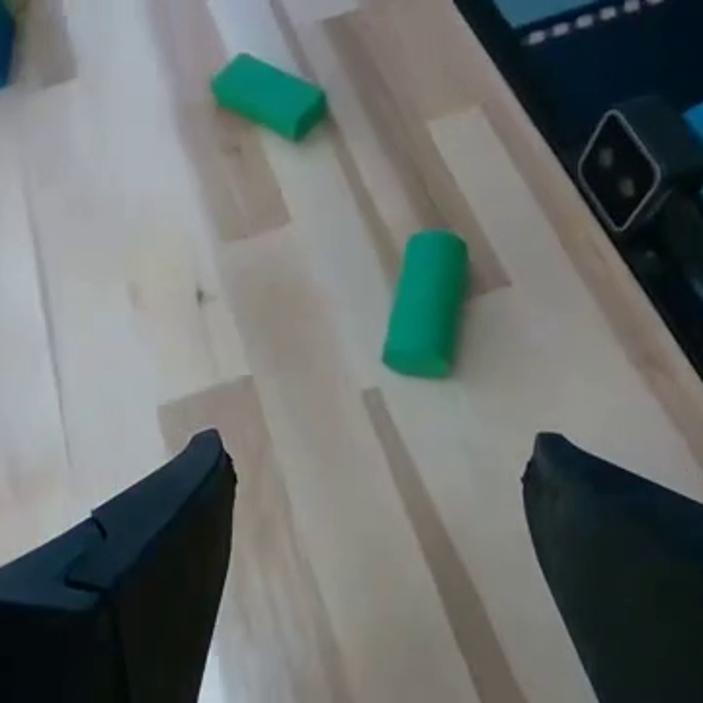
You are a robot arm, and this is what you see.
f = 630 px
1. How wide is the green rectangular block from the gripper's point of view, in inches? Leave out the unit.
1.4
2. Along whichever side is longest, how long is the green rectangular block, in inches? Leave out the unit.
2.6
